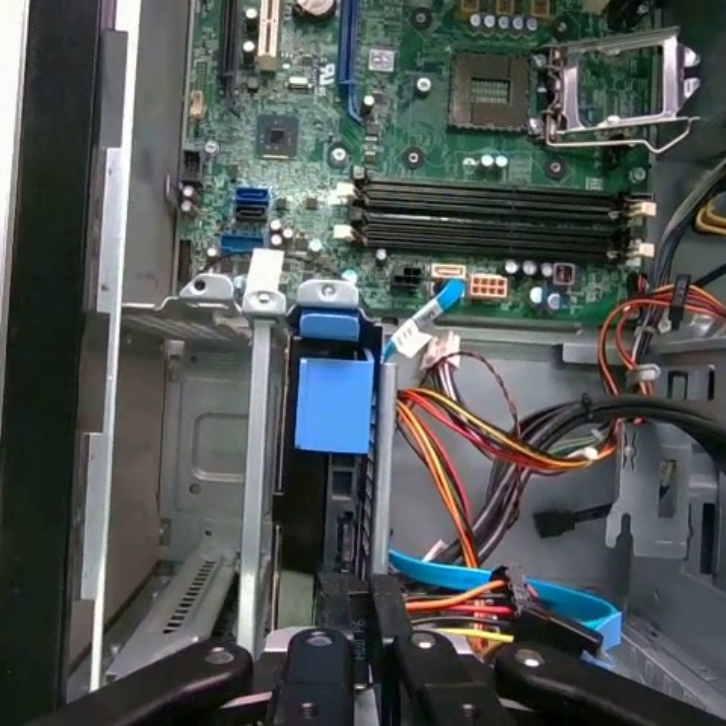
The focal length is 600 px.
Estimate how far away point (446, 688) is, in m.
0.092
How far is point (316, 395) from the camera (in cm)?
16.9
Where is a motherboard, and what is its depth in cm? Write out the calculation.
Pixel: (362, 139)
Endpoints: (186, 145), (648, 166)
Size in pixels = sqrt((648 - 186)**2 + (166 - 145)**2) = 462 px
Real size ~ 24.3 cm
Depth = focal length * real size / size in pixels = 600 * 24.3 / 462 = 31.6 cm
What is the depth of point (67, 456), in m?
0.153
